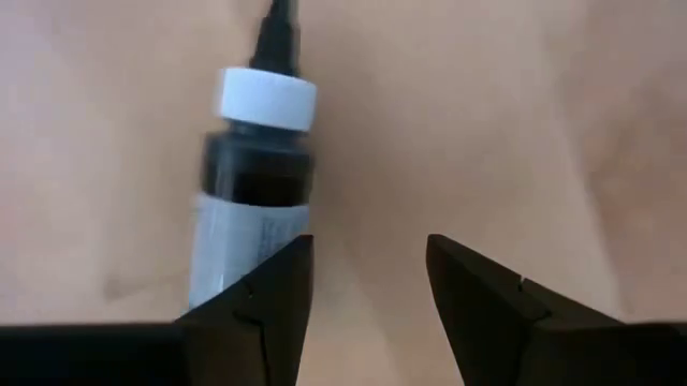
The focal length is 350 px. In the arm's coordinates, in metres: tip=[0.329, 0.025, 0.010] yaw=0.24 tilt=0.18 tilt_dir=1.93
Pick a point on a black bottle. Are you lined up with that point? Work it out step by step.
Black bottle: at (254, 172)
Where the gripper would land: (371, 230)
Gap right in the image ≈ -0.034 m
Gap up in the image ≈ 0.027 m
Image right, in the arm's axes = (cos(yaw), sin(yaw)) = (cos(0.24), sin(0.24)) = (0.971, 0.238)
Image up, in the arm's axes = (-sin(yaw), cos(yaw)) = (-0.238, 0.971)
Move = gap right × image right + gap up × image up = -0.034 × (0.971, 0.238) + 0.027 × (-0.238, 0.971) = (-0.039, 0.018) m
Goal = tip + move = (0.329, 0.025) + (-0.039, 0.018) = (0.290, 0.043) m
Length of the move = √((-0.039)² + 0.018²) = 0.043 m
Lined up (within 0.02 m)? 0.043 ≥ 0.02, so no
